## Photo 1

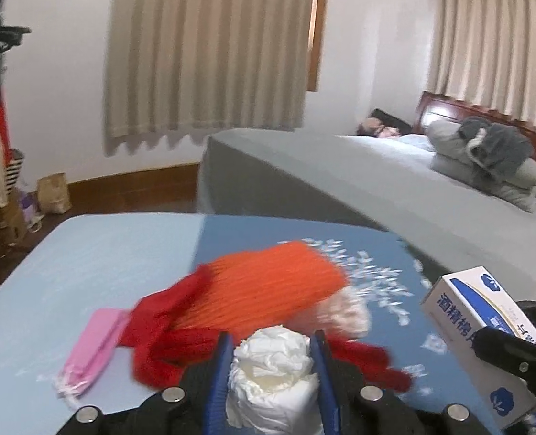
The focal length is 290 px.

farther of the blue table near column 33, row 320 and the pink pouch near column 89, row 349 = the blue table
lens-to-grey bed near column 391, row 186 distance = 93.9 centimetres
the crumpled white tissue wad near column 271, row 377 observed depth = 9.4 centimetres
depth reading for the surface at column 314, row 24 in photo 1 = 214.0 centimetres
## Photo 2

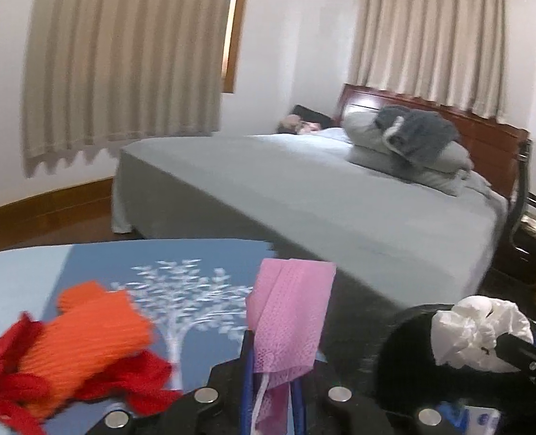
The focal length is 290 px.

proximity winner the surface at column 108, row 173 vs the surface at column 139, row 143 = the surface at column 139, row 143
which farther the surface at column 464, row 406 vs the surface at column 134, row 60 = the surface at column 134, row 60
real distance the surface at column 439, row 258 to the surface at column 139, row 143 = 149.4 centimetres
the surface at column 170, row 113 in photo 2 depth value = 203.1 centimetres
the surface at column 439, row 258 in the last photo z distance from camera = 58.5 centimetres
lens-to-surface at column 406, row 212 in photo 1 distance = 72.6 centimetres
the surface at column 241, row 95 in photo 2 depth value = 252.5 centimetres
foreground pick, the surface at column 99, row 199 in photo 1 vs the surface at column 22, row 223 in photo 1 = the surface at column 22, row 223 in photo 1
